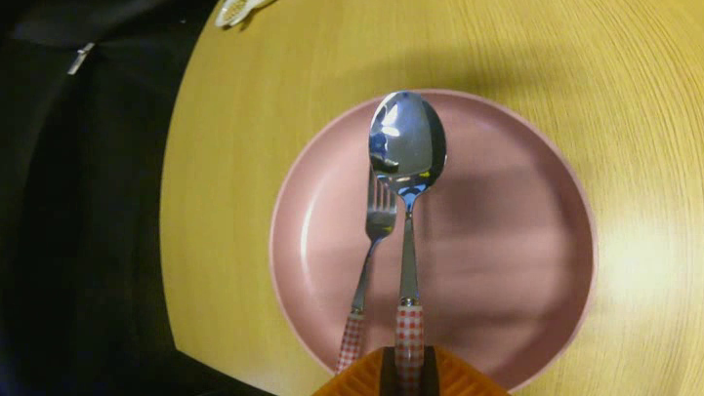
Not the pixel distance, the real one: how far is point (574, 378) from point (677, 149) (centimeters)?
Answer: 17.3 centimeters
Now find how far point (290, 123) is from point (243, 217). Give it in centimeters.
Answer: 11.0 centimeters
How far is point (395, 299) from point (558, 144) (centimeters)?
Answer: 15.0 centimeters
Along the viewing direction, how far away is point (243, 217) (centimeters)?
Answer: 30.1 centimeters
What is the distance between the camera and point (574, 378) (centimeters)?
Answer: 12.5 centimeters
How far into the scene is point (290, 123), counting from the camera (centimeters)?
Answer: 28.1 centimeters
Along the viewing direction, how far away is point (573, 28) (centimeters)?
Answer: 15.5 centimeters
Which would the camera see as farther away: point (395, 299) or point (558, 144)?
Answer: Point (395, 299)
